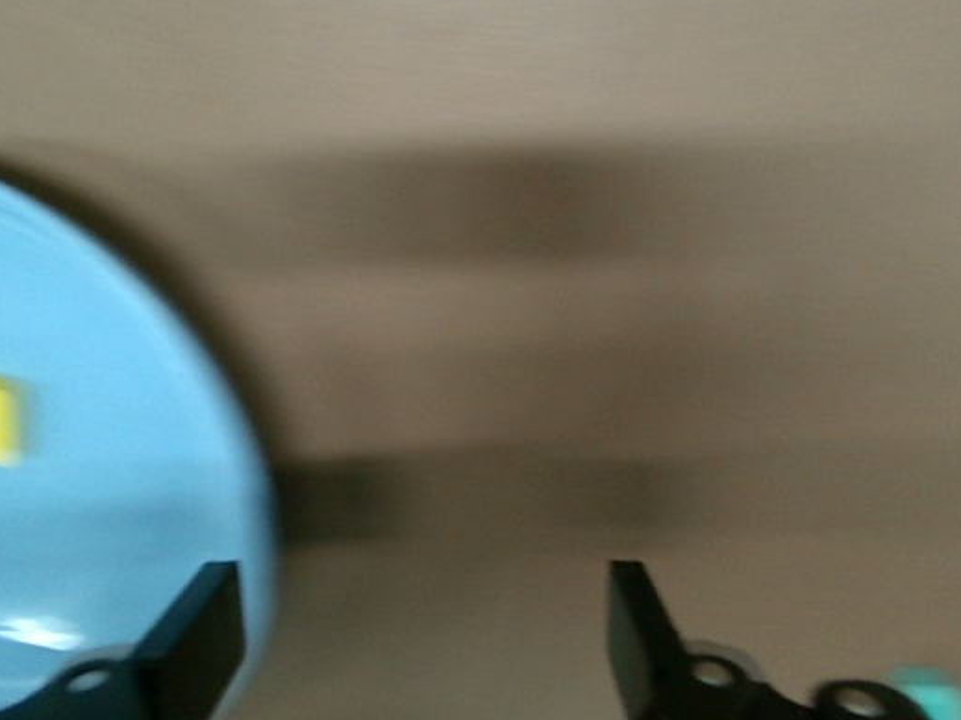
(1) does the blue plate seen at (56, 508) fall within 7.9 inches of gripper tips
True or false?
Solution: true
